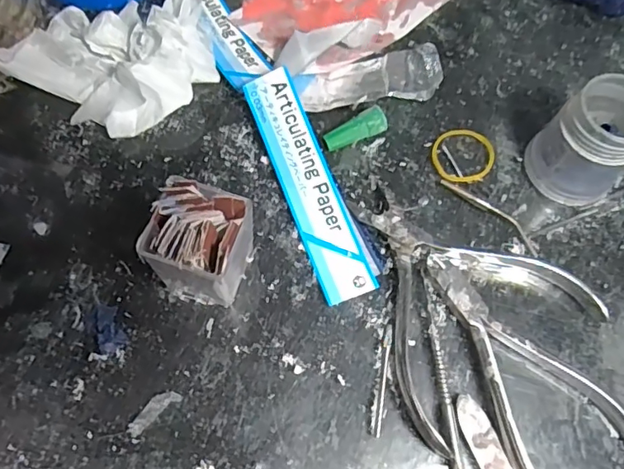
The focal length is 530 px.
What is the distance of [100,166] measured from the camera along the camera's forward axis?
0.865 ft

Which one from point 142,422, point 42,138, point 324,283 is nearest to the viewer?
point 142,422

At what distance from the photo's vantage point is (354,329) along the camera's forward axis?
0.237m

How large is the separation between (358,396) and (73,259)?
143mm

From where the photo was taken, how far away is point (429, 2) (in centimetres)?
31.3

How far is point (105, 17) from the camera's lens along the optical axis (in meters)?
0.272

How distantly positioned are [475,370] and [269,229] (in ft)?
0.369

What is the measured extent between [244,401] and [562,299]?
153mm

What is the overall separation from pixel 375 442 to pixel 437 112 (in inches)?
6.70

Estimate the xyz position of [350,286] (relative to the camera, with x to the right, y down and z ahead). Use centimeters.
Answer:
(1.7, 2.3, 24.1)

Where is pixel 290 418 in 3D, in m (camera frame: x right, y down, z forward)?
(-0.009, 0.077, 0.222)

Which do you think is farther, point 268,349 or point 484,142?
point 484,142

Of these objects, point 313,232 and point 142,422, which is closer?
point 142,422

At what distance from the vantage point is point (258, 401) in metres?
0.224

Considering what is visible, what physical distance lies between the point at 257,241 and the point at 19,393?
118 mm

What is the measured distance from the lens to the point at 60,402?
218 millimetres

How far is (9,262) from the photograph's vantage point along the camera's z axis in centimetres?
24.1

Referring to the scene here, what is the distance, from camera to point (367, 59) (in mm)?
291

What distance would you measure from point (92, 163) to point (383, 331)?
6.45 inches

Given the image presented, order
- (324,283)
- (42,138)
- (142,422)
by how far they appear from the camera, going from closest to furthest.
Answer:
(142,422)
(324,283)
(42,138)

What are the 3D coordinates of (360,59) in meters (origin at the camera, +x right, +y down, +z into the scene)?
(0.027, -0.097, 0.291)

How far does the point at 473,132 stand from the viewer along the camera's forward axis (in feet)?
0.912

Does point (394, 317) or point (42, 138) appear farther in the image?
point (42, 138)
